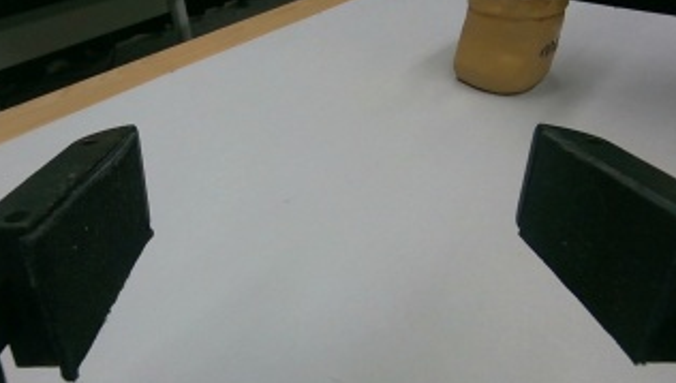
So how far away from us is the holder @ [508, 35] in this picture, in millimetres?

It's roughly 346 millimetres from the lens.

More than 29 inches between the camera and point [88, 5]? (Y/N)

Y

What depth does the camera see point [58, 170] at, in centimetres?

7.6 centimetres.

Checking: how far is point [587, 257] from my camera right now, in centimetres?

It's roughly 8.9 centimetres from the lens.

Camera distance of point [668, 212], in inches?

The camera is 2.8 inches from point [668, 212].

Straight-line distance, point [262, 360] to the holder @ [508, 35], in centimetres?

~28.5 centimetres

